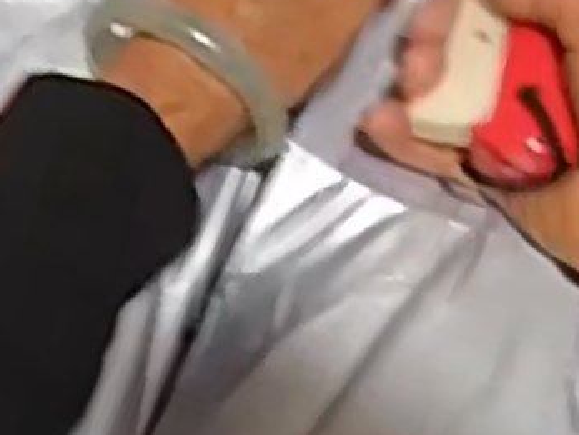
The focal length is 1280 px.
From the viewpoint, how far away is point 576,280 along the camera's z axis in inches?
15.23

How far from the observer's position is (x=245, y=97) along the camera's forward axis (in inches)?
14.66

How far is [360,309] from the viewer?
1.307 feet

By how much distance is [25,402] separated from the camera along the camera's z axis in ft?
1.179

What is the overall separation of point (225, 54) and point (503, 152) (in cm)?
9.1

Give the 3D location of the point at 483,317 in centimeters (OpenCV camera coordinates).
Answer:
(6.0, 3.1, 39.3)

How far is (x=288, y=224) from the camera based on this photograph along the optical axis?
414mm

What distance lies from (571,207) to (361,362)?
0.079 m

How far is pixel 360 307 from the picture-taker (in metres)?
0.398

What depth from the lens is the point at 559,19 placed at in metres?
0.381

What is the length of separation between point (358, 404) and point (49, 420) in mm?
91

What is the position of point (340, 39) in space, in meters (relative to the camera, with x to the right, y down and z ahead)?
(0.016, -0.054, 0.394)

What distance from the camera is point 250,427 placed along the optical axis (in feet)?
1.249

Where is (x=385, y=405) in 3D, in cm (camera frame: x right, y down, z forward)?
(2.9, 5.6, 38.1)

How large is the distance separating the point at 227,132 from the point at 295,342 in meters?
0.068

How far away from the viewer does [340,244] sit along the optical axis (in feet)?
1.347

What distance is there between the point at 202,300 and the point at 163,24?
9.1 centimetres
